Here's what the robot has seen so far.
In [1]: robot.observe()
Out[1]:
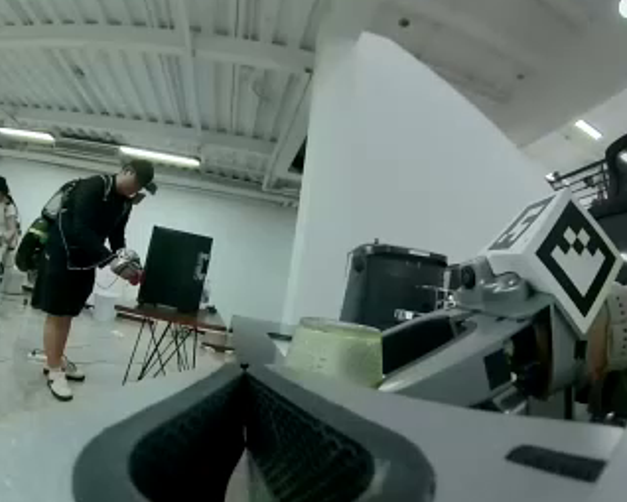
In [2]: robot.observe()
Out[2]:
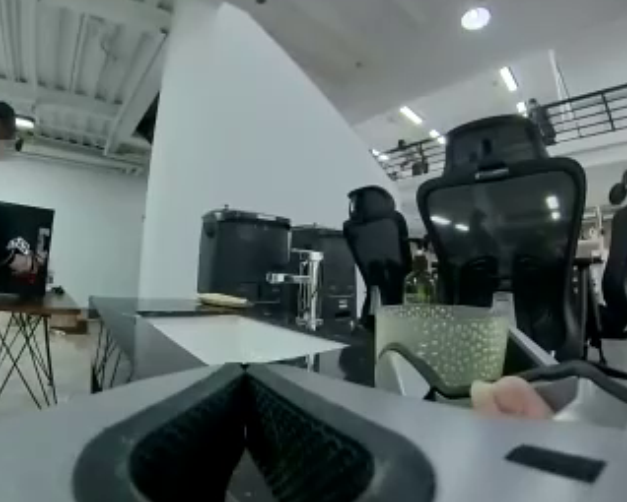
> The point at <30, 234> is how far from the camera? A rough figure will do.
about 4 feet
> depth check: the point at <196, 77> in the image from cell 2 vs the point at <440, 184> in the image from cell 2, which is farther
the point at <196, 77> in the image from cell 2
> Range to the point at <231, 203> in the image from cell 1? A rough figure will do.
about 14 feet
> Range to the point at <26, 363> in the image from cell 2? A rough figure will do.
about 5 feet
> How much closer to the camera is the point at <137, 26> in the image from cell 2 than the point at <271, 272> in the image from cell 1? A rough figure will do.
9 feet
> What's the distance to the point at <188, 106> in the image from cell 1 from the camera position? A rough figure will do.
about 10 feet
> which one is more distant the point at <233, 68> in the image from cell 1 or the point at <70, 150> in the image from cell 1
the point at <70, 150> in the image from cell 1
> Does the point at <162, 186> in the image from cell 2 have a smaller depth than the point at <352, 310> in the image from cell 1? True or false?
true
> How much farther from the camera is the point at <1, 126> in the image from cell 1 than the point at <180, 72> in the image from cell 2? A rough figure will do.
4 feet
